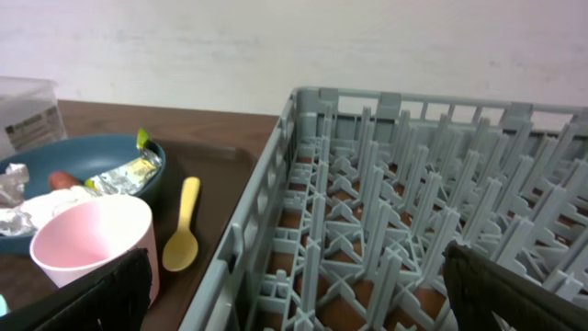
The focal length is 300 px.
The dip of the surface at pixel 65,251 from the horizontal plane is 75°.
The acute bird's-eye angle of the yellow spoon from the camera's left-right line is 82°.
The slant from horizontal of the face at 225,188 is 0°.
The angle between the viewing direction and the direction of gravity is 59°.
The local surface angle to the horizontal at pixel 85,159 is 55°.
